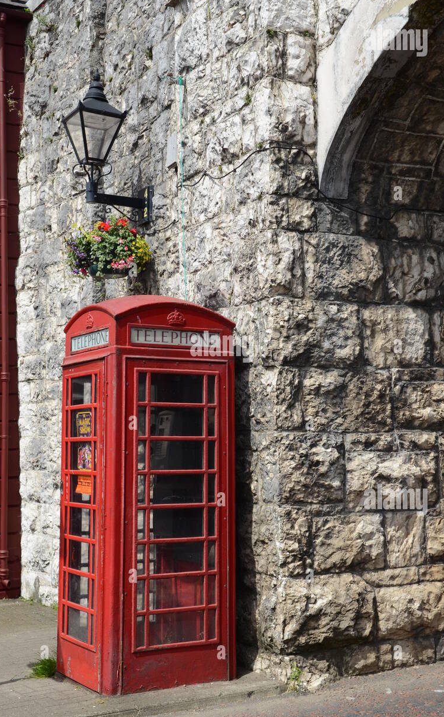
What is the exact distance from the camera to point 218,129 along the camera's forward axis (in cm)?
621

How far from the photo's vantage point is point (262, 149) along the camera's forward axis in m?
5.63

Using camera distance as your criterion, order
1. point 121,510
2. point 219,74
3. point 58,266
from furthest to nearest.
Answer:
1. point 58,266
2. point 219,74
3. point 121,510

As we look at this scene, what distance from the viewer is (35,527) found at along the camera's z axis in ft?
29.6

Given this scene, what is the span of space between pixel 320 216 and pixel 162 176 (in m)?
1.88

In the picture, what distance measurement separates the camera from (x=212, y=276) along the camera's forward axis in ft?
20.5

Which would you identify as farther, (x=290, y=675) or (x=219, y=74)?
(x=219, y=74)

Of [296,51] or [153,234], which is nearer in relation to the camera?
[296,51]

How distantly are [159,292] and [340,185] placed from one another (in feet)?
6.45

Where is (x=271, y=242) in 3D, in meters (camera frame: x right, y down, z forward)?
(0.31, -0.73, 5.55)

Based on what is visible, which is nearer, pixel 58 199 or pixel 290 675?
pixel 290 675

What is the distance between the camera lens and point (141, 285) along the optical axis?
745cm

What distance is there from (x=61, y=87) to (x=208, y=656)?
606 centimetres

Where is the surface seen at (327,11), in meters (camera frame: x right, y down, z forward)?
(0.68, -2.24, 5.71)

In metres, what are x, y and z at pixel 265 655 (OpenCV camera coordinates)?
(0.27, 1.86, 5.46)

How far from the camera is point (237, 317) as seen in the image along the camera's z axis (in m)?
5.90

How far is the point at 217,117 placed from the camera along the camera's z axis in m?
6.24

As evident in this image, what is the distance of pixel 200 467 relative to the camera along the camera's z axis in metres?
5.36

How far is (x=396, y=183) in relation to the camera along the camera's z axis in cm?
594

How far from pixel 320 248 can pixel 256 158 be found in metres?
0.72

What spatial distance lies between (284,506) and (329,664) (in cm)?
102

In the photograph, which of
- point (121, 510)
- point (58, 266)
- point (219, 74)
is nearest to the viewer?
point (121, 510)

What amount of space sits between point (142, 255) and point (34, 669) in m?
3.26
